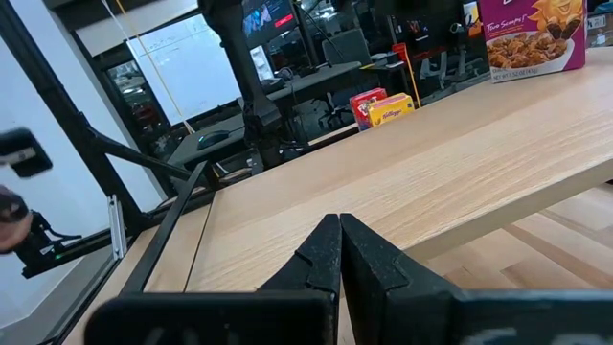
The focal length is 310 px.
What's the depth to the spot at pixel (x=367, y=140) in mm? Leave out the unit.
Answer: 286
Camera-to-spot at pixel (x=94, y=149) range in mm? Leave out the unit.
Answer: 649
From this vantage point, how far off is the spot at pixel (x=152, y=133) in mm? Leave out the unit.
Answer: 3449
